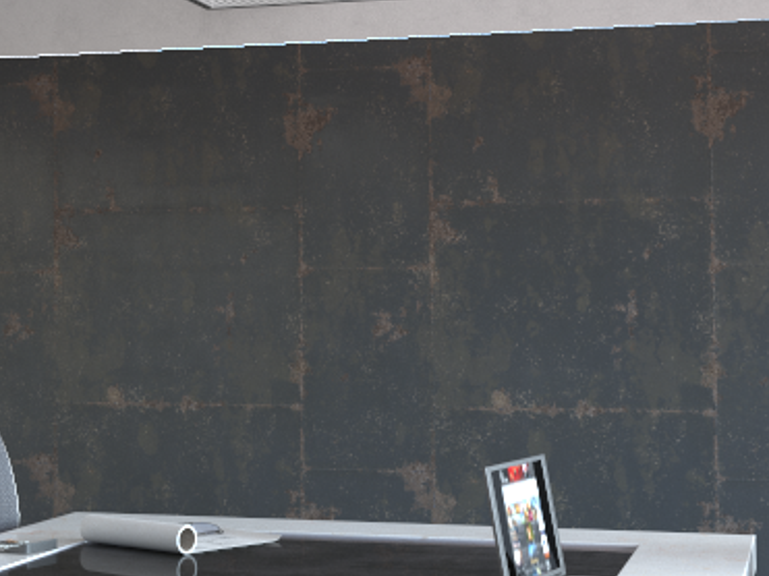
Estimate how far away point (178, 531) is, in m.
4.657
